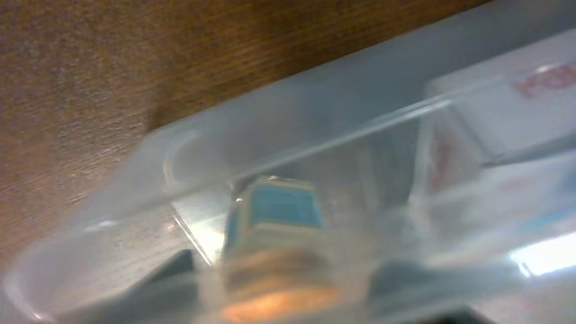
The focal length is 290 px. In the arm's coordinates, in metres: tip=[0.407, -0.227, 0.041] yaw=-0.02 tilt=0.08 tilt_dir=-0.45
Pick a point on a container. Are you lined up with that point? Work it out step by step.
Container: pixel (325, 130)
Spot straight below the gripper: (279, 183)
Offset right in the image ≈ 0.020 m
Offset up in the image ≈ 0.027 m
Image right, in the arm's axes = (cos(yaw), sin(yaw)) = (cos(-0.02), sin(-0.02)) = (1.000, -0.020)
Image up, in the arm's axes = (-sin(yaw), cos(yaw)) = (0.020, 1.000)
Move = offset right * image right + offset up * image up = 0.020 * (1.000, -0.020) + 0.027 * (0.020, 1.000) = (0.021, 0.027) m
Goal = tip + move = (0.407, -0.227) + (0.021, 0.027) = (0.428, -0.200) m
Length of the move = sqrt(0.021^2 + 0.027^2) = 0.034 m
Lined up (within 0.02 m)? 0.034 >= 0.02, so no
